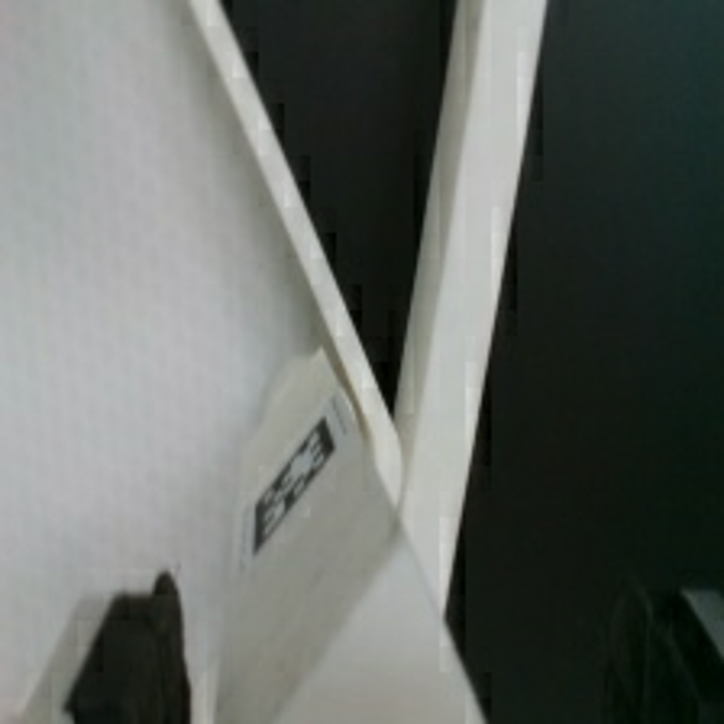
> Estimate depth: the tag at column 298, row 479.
about 112 millimeters
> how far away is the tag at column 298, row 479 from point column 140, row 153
about 100 millimeters
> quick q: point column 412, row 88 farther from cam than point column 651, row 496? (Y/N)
N
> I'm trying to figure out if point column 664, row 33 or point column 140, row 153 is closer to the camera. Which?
point column 140, row 153
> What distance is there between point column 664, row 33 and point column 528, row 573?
about 135 millimeters
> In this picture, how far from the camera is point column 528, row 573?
about 214 millimeters
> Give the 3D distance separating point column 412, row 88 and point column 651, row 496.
about 144 millimeters
